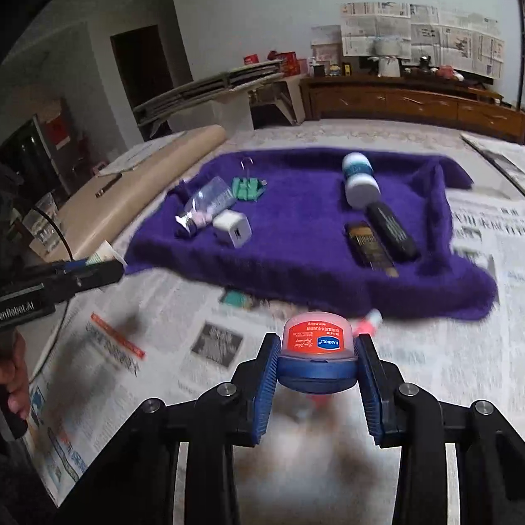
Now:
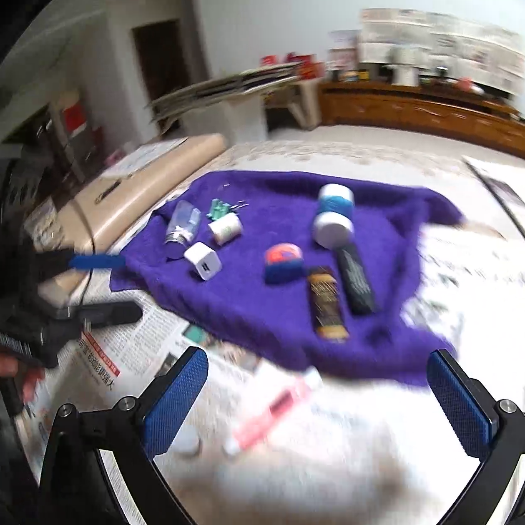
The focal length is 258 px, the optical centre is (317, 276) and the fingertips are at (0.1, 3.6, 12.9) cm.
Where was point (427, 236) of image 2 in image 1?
[446, 195]
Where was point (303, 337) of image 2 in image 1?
[366, 273]
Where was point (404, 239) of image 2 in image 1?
[426, 198]
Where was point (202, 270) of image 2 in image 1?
[234, 236]
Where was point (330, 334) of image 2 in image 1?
[386, 273]
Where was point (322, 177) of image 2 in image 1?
[342, 149]
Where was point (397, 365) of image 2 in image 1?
[455, 294]
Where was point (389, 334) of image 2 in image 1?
[446, 263]
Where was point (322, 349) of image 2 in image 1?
[387, 281]
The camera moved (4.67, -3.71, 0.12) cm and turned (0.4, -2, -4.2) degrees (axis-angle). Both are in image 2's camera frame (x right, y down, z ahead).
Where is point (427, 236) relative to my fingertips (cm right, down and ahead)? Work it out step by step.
Same point in image 1: (446, 195)
Lens distortion: too large to triangulate
Depth ~ 26.9 cm
Right of the camera ~ 12.4 cm
Down from the camera ~ -4.5 cm
From the fingertips = (right, down, depth) - fingertips = (12.4, -4.5, 26.9) - (0.1, 3.6, 12.9) = (12.3, -8.1, 14.0) cm
Between the fingers? no
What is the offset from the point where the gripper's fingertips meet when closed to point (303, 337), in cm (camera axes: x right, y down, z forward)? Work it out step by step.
Same point in image 1: (366, 273)
Lens distortion: small
Without the rotation = (366, 273) rotated by (-0.4, 2, 4.2) degrees = (375, 279)
Parallax in x = 375 - 303 = 72 px
Pixels from centre = 375 - 317 = 58 px
Depth = (focal length * move right - pixels from centre * move ahead) / parallax = (258 * 4.67 - 58 * 0.12) / 72 = (1204.86 - 6.96) / 72 = 1197.9 / 72 = 16.6 cm
Right of the camera = (x - centre x) * depth / focal length = (303 - 317) * 16.6 / 258 = -0.9 cm
Down from the camera = (y - centre y) * depth / focal length = (337 - 276) * 16.6 / 258 = 3.9 cm
From the fingertips = (right, down, depth) - fingertips = (-0.9, 3.9, 16.6) - (0.1, 3.6, 12.9) = (-1.0, 0.3, 3.7) cm
Between the fingers? no
